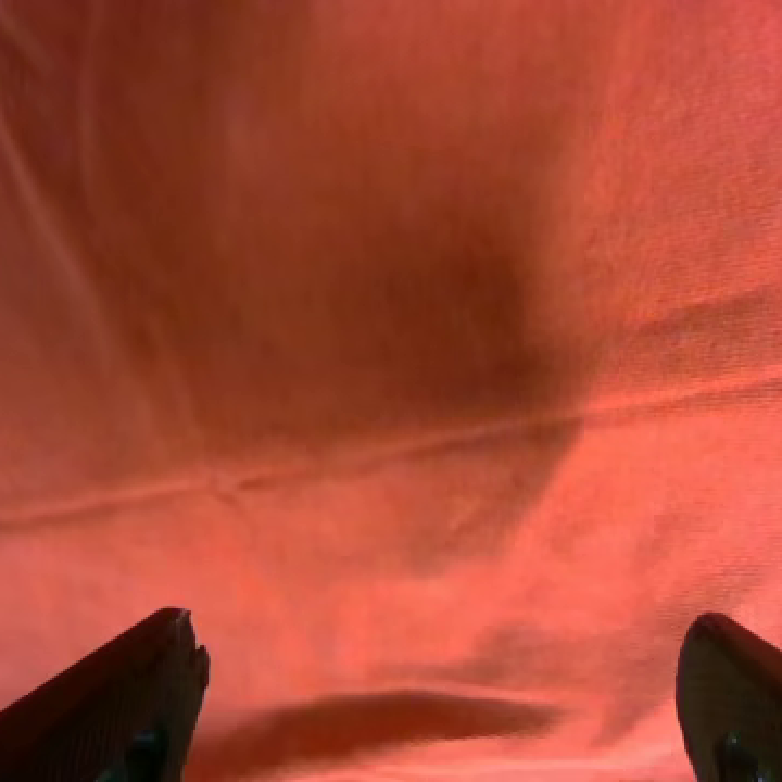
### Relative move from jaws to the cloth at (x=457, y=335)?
Right 3mm, then up 25mm, then forward 53mm.

